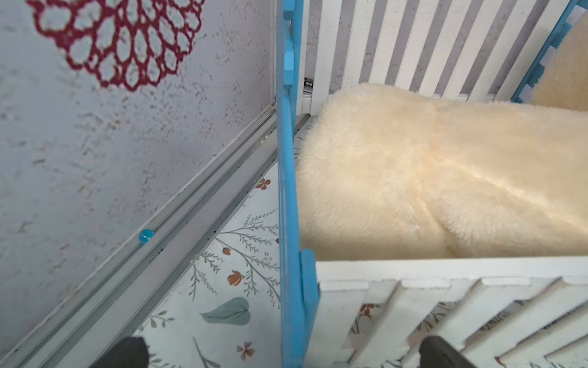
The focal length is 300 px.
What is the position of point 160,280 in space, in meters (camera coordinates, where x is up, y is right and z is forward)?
(-0.065, -0.097, 0.213)

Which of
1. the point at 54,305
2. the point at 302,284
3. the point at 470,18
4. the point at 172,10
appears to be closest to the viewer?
the point at 302,284

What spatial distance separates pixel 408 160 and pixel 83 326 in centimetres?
22.7

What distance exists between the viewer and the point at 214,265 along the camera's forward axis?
0.720 ft

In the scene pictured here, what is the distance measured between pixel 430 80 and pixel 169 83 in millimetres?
285

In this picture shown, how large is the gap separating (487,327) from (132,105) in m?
0.302

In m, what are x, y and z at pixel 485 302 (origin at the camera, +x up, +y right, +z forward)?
(-0.045, 0.076, 0.120)

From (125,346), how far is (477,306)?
128mm

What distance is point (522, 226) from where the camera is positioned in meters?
0.157

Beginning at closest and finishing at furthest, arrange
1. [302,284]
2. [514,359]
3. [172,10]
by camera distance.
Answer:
[302,284]
[514,359]
[172,10]

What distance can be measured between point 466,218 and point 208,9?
0.306 m

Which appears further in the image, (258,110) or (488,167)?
(258,110)

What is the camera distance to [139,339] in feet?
0.292

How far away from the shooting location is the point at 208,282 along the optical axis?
0.687 ft

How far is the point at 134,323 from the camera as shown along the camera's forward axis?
189 mm

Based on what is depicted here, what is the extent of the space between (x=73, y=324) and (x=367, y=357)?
0.617 feet

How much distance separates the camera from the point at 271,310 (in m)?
0.197

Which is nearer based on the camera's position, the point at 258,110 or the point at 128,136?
the point at 128,136

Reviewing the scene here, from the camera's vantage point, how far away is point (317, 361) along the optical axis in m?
0.164

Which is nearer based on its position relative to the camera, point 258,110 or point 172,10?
point 172,10

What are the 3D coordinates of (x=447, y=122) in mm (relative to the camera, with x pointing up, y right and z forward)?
(36, 96, 189)

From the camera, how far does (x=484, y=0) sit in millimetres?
290

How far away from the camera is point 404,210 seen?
17.2cm
